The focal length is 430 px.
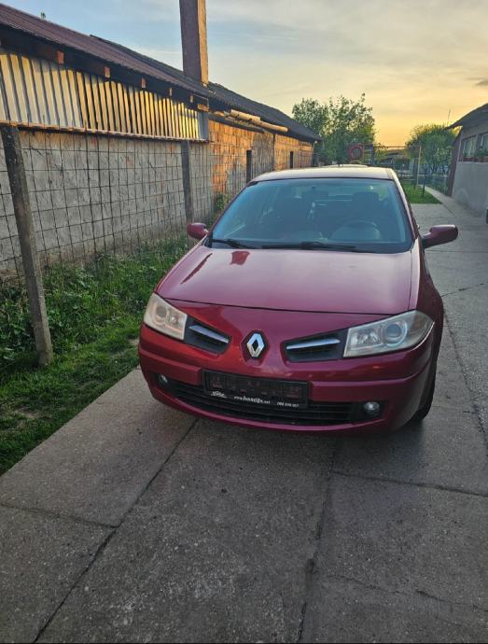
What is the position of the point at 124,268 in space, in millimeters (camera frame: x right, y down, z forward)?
(-1616, -726, 5820)

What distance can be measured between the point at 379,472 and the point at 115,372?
2205mm

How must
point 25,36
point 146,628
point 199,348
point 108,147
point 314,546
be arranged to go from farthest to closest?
point 108,147 > point 25,36 > point 199,348 > point 314,546 > point 146,628

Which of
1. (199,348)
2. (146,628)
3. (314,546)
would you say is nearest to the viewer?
(146,628)

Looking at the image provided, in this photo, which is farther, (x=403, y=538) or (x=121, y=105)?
(x=121, y=105)

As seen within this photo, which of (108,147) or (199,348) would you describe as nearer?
(199,348)

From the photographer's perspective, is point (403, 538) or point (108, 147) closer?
point (403, 538)

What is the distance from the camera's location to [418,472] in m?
2.37

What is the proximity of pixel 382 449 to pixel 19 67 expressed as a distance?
221 inches

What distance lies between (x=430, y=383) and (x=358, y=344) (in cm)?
70

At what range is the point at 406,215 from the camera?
3.22 meters

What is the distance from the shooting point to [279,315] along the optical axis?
2203 mm

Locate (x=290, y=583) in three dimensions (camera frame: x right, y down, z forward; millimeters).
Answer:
(189, 1062, 1745)

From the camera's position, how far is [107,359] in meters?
3.77

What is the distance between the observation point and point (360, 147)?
1037 inches

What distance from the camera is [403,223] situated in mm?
3145

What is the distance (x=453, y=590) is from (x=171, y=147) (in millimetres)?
7889

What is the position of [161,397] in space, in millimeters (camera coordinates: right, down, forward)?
(-486, 444, 2543)

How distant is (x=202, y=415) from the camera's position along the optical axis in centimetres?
241

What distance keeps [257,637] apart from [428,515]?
102cm

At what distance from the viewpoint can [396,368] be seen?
2133 millimetres

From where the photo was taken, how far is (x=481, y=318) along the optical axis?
4.68 m

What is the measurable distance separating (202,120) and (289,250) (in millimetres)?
8468
